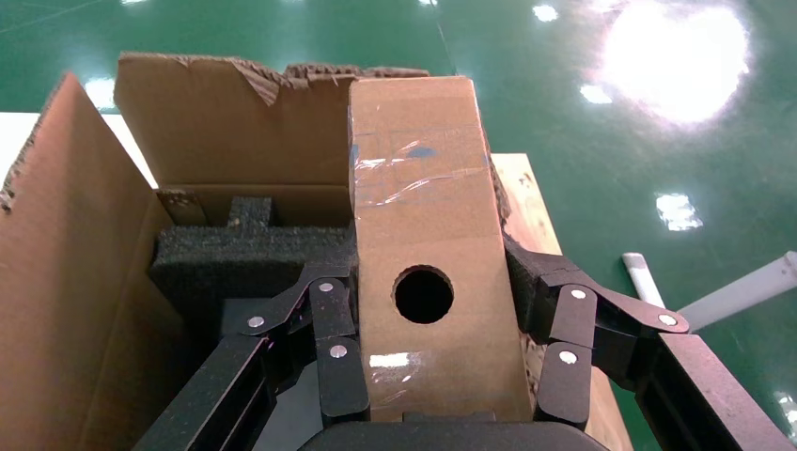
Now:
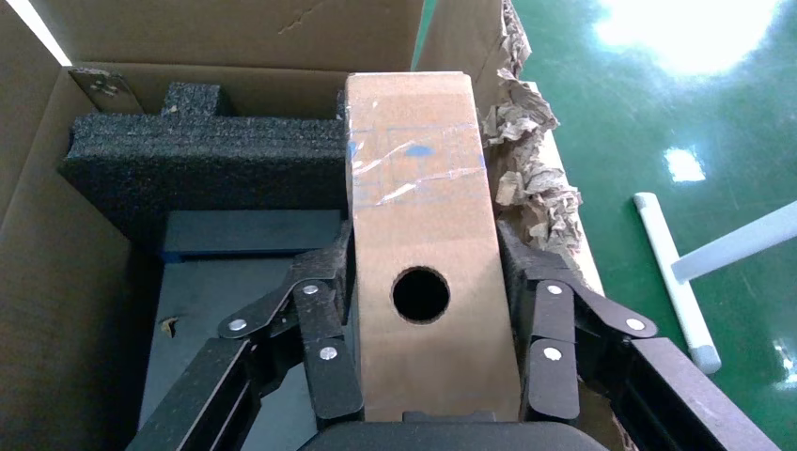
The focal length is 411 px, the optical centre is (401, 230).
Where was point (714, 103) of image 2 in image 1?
[691, 168]
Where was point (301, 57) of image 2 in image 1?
[336, 178]
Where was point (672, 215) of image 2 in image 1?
[659, 274]
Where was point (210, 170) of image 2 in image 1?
[264, 270]
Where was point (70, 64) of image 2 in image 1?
[157, 187]
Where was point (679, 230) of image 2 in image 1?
[666, 289]
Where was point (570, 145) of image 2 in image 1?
[560, 208]
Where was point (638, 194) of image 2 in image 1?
[626, 255]
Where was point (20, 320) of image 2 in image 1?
[119, 399]
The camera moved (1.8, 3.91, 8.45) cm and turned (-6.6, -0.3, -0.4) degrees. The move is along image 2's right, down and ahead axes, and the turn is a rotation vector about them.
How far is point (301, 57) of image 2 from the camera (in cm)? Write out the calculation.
Same point in image 1: (336, 178)
Lens distortion: small
Without the rotation = (336, 178) rotated by (6.6, 0.3, 0.4) degrees = (337, 129)
Parallax in y = 129 - 57 = 72 px
Pixels from centre = 129 - 230 = -101 px
Depth = (focal length × move down - pixels from centre × move ahead) / parallax = (411 × 3.91 - (-101) × 8.45) / 72 = (1607.01 - (-853.45)) / 72 = 2460.46 / 72 = 34.2 cm
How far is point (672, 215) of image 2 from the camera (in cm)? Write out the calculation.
Same point in image 1: (659, 274)
Lens distortion: small
Without the rotation = (659, 274) rotated by (6.6, 0.3, 0.4) degrees = (660, 228)
Parallax in y = 228 - 215 = 13 px
Pixels from centre = 228 - 230 = -2 px
Depth = (focal length × move down - pixels from centre × move ahead) / parallax = (411 × 3.91 - (-2) × 8.45) / 13 = (1607.01 - (-16.9)) / 13 = 1623.91 / 13 = 124.9 cm
